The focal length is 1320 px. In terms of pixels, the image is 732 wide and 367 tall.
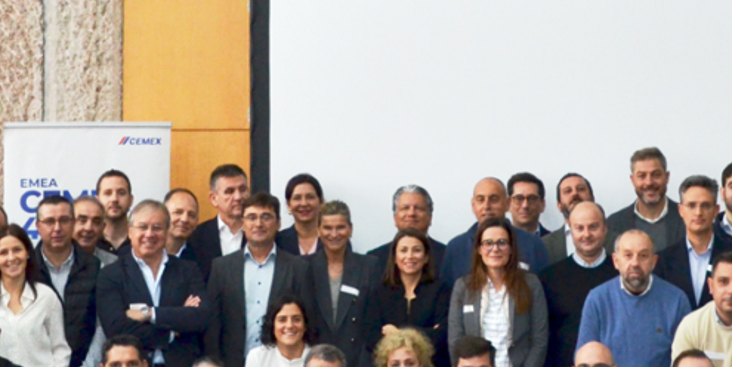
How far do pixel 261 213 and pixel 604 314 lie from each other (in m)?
1.57

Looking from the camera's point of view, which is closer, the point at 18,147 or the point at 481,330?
the point at 481,330

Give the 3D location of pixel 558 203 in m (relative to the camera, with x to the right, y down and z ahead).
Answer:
(1.02, 0.10, 6.96)

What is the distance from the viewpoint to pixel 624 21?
7569mm

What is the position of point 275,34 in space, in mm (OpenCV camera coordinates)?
(-517, -856, 7738)

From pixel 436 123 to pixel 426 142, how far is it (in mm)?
126

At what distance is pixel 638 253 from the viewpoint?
5232 millimetres

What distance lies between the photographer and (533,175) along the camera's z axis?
22.5ft

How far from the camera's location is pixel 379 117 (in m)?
7.63

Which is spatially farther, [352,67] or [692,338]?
[352,67]

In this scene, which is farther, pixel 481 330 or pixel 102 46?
pixel 102 46

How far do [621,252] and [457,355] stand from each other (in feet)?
2.62

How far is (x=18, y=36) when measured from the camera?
8.21 m

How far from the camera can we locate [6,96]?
26.9ft

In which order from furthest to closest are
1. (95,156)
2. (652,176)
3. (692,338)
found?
1. (95,156)
2. (652,176)
3. (692,338)

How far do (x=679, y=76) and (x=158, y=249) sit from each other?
10.7 feet

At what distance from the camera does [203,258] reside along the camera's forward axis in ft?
21.0

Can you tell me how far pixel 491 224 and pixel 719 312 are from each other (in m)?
1.03

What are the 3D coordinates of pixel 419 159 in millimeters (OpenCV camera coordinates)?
(306, -139, 7577)

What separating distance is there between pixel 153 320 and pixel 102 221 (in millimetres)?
801

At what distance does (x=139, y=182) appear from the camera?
741 cm

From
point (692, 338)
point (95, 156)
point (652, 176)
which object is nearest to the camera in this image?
point (692, 338)

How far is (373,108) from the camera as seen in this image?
764cm
